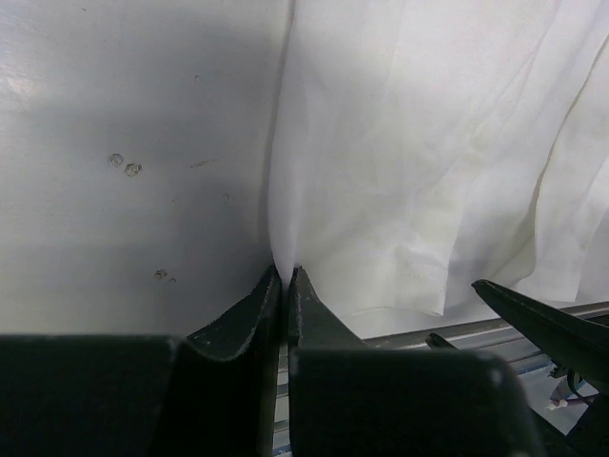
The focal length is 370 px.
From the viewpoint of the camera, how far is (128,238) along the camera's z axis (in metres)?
0.12

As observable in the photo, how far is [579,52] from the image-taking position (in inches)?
6.71

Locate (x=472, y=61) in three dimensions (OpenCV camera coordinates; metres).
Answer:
(0.064, -0.064, 0.140)

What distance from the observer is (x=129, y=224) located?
11.6 centimetres

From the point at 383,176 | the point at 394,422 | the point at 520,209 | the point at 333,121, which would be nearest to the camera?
the point at 394,422

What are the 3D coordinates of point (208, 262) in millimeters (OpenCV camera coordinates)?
(-34, 11, 136)

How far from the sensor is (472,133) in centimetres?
15.9

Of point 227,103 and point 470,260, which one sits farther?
point 470,260

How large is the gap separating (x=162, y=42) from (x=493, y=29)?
0.388ft

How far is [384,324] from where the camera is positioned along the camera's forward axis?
0.20 m

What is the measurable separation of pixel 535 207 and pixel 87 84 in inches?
9.11

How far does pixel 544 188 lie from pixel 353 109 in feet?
0.48

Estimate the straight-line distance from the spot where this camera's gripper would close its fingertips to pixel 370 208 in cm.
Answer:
4.3

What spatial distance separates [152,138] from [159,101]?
1.1 centimetres

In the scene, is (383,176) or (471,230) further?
(471,230)

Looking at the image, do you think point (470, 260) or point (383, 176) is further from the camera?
point (470, 260)

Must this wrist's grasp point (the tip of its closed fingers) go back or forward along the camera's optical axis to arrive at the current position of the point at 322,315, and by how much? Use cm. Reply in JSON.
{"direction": "back", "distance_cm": 5.5}

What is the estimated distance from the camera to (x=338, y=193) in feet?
0.46

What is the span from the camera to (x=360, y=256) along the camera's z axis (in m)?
0.16

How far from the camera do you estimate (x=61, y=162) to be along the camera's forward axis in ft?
0.33

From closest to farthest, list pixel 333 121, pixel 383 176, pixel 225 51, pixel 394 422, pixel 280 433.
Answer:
pixel 394 422 < pixel 280 433 < pixel 225 51 < pixel 333 121 < pixel 383 176

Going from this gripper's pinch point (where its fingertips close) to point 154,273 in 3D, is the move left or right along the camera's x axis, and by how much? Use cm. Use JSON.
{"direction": "left", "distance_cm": 4.5}

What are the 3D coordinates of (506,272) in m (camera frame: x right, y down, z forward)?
(0.130, 0.027, 0.236)

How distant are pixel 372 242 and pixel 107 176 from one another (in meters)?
0.10

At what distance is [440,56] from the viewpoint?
133 mm

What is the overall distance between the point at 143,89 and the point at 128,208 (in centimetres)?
3.6

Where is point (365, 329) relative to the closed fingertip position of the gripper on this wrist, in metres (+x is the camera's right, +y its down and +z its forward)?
(0.039, 0.035, 0.049)
